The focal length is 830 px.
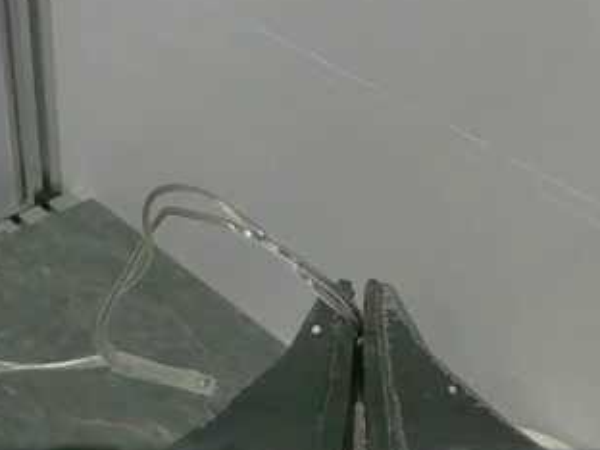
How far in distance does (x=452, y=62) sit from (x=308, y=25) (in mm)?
103

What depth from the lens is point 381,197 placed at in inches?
20.29

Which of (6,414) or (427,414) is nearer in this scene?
(427,414)

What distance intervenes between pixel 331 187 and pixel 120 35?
215 mm

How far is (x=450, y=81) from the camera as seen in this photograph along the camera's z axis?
447 millimetres

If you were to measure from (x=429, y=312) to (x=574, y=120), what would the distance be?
0.172 meters

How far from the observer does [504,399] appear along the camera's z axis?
20.15 inches

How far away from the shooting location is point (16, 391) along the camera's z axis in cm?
57.9

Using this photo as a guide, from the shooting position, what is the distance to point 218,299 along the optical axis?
0.669m

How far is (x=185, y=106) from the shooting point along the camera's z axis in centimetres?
61.4

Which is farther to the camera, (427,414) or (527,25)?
(527,25)

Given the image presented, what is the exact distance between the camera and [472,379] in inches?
20.72

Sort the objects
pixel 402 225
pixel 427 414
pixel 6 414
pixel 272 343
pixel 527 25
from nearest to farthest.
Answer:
pixel 427 414
pixel 527 25
pixel 402 225
pixel 6 414
pixel 272 343

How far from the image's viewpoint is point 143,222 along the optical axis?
27.38 inches

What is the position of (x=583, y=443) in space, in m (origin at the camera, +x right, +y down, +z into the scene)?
(0.169, 0.130, 0.483)

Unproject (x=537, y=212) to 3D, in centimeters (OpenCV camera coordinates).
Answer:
(12.9, -0.7, 44.1)

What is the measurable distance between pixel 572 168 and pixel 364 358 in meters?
0.340

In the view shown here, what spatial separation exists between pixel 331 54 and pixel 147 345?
26.3cm

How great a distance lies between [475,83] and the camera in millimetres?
435

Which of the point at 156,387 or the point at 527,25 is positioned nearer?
the point at 527,25

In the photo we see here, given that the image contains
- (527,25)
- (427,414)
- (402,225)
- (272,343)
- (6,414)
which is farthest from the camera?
(272,343)

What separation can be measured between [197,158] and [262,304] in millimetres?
122

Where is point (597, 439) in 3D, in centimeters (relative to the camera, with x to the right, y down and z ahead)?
(17.4, 12.5, 47.5)
